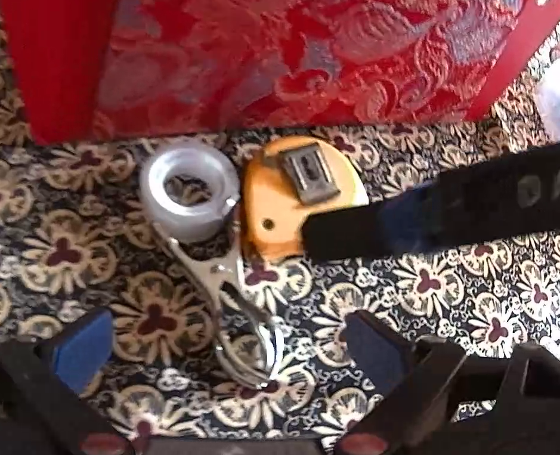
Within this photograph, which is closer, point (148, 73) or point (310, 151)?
point (148, 73)

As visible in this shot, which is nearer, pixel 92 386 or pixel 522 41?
pixel 92 386

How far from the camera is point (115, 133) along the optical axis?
0.640 ft

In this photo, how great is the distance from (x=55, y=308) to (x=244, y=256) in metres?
0.084

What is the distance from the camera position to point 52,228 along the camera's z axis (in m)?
0.175

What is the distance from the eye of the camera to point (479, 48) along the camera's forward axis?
0.206 meters

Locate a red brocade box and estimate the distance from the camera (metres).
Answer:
[281,19], 0.160 metres

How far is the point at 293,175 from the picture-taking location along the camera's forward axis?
19.8cm

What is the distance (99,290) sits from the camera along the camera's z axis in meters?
0.170

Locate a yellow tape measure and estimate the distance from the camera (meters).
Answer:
(281,192), 0.194 meters

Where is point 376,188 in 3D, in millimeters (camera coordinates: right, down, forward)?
(51, -20, 233)

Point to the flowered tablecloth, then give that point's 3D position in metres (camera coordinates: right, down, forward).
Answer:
[13, 228], at (-0.116, 0.002, 0.170)

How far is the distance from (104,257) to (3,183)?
0.063 m

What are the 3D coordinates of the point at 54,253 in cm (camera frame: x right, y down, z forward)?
(-9.5, 1.2, 17.0)

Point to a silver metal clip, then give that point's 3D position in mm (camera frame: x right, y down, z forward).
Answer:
(228, 281), at (-20, 21, 174)

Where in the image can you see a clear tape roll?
[189, 192]

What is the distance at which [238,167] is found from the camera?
0.215 meters

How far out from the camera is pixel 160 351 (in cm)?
16.7

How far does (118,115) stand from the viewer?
0.606 feet

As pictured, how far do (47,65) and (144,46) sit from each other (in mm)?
40

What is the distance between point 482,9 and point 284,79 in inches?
4.07

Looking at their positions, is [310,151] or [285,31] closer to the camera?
[285,31]
